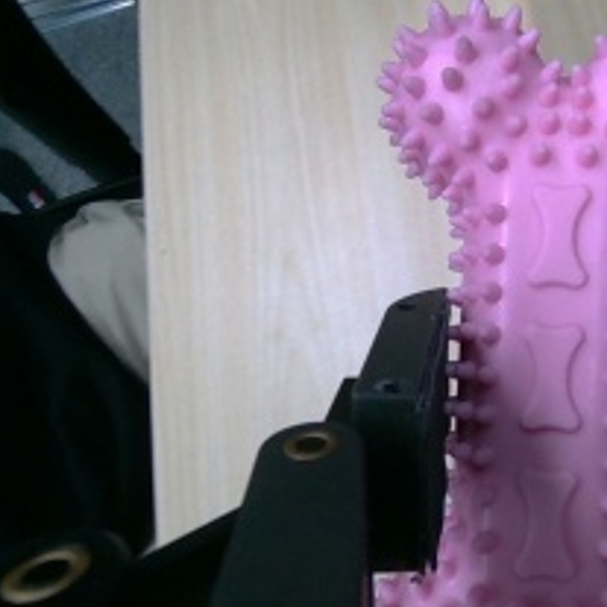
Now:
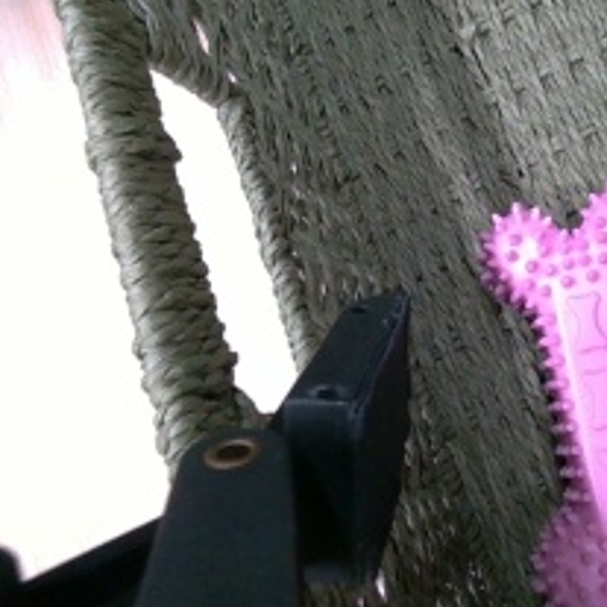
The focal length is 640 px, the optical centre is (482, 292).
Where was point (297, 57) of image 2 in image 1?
out of view
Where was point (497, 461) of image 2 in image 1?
out of view
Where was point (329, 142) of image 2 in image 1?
out of view
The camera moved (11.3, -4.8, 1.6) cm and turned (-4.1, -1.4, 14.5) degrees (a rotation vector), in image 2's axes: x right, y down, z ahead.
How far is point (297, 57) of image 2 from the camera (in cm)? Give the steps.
Match in image 1: out of view, so can't triangulate
Depth ≈ 22.9 cm
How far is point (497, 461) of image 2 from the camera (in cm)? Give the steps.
Match in image 1: out of view, so can't triangulate
Depth ≈ 20.0 cm
